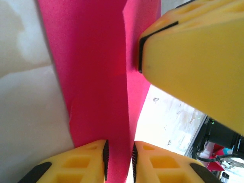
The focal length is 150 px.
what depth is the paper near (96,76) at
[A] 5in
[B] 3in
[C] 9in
B
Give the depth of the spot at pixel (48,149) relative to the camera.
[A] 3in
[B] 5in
A
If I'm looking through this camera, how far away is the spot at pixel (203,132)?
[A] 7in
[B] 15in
B
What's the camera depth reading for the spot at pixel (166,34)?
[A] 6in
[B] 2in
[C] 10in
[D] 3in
B
